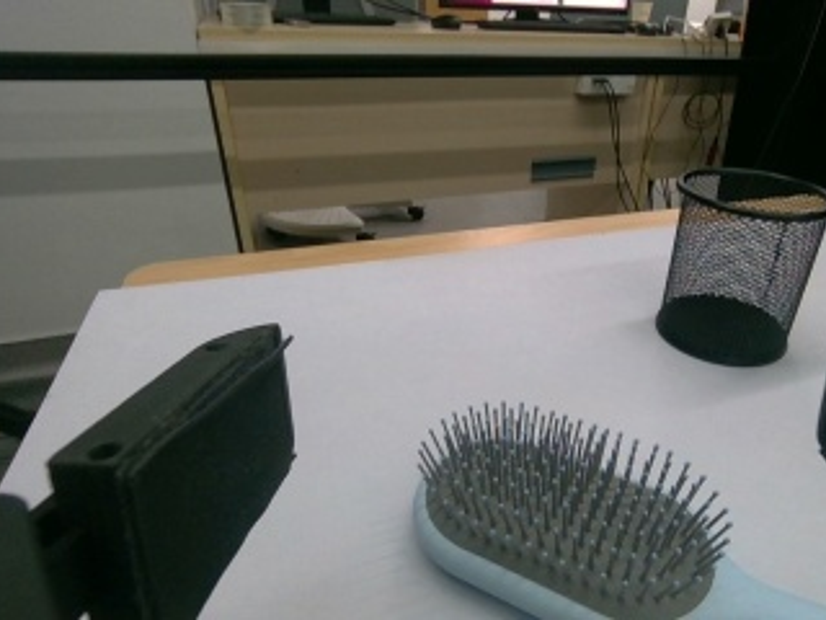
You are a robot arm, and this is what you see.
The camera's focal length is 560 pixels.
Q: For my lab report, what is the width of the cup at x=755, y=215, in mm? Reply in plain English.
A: Edge to edge, the cup at x=755, y=215 spans 74 mm.
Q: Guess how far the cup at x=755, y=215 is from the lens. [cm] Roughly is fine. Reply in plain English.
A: The cup at x=755, y=215 lies at roughly 29 cm from the camera.
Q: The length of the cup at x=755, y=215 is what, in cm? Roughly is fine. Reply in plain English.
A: The overall length of the cup at x=755, y=215 works out to 13 cm.
